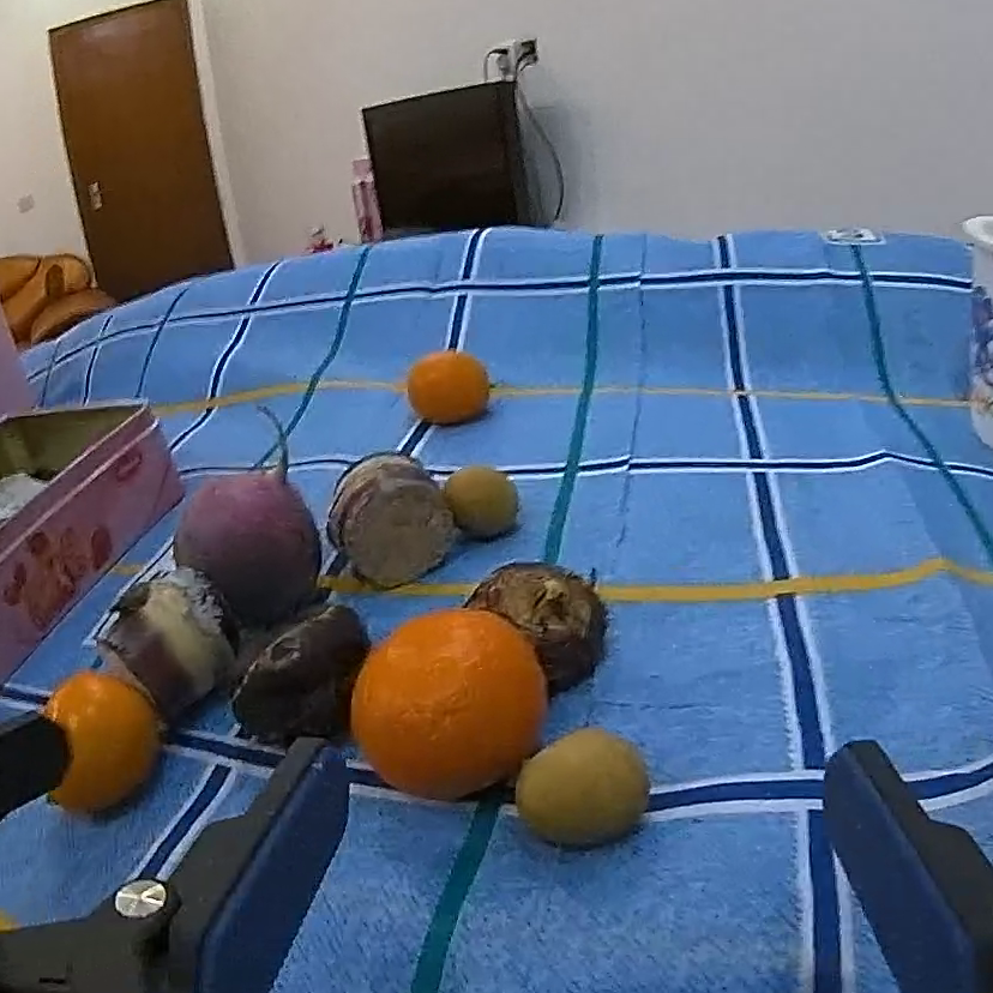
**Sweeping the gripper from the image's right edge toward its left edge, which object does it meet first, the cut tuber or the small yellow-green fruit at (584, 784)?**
the small yellow-green fruit

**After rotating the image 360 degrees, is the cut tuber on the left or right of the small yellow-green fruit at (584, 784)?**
left

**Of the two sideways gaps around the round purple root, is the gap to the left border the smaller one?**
yes

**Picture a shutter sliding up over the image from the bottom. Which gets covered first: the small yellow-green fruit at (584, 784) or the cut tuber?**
the small yellow-green fruit

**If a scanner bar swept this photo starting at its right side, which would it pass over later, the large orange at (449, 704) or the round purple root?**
the round purple root

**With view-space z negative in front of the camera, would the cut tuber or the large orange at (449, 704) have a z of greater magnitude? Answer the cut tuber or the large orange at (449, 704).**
the cut tuber

